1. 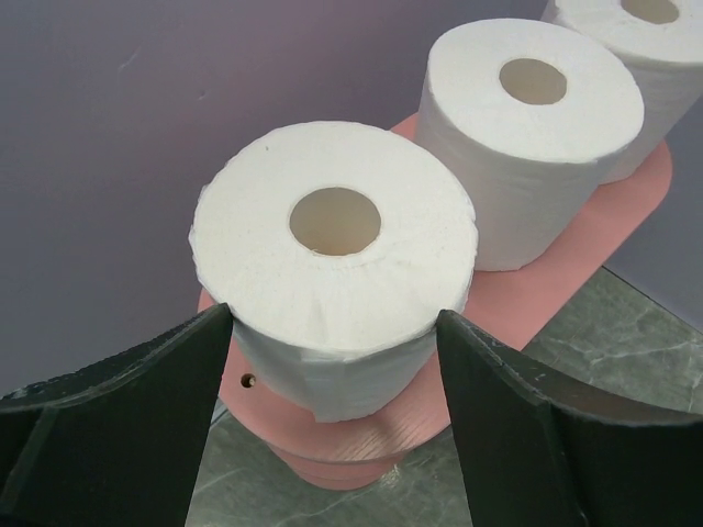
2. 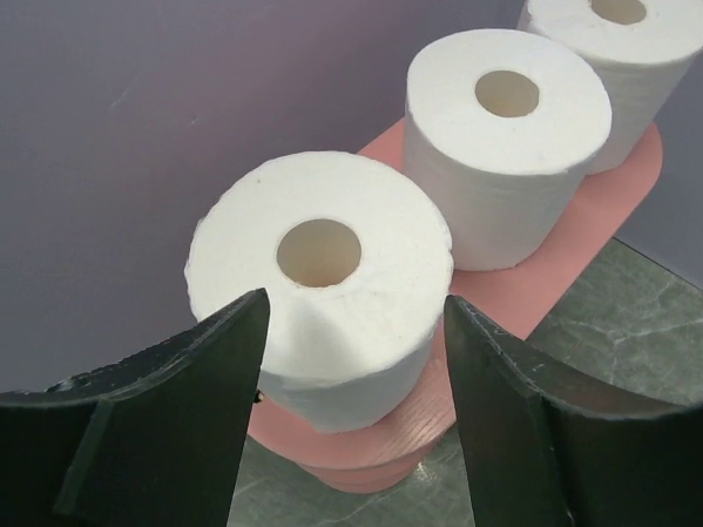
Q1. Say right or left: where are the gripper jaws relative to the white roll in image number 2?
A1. Left.

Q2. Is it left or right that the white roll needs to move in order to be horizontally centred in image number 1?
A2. Left.

